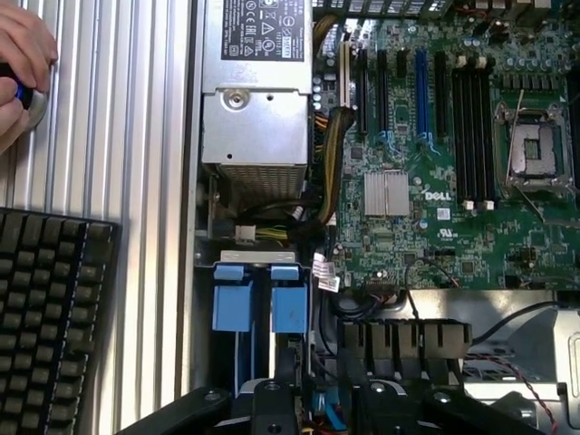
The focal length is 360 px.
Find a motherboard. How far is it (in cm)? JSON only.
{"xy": [459, 162], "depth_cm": 35.5}
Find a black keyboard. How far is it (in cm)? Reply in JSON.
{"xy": [57, 258], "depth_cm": 33.1}
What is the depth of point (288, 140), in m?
0.209
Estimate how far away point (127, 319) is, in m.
0.360
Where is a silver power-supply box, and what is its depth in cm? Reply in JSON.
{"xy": [258, 40], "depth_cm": 21.4}
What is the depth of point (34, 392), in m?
0.312
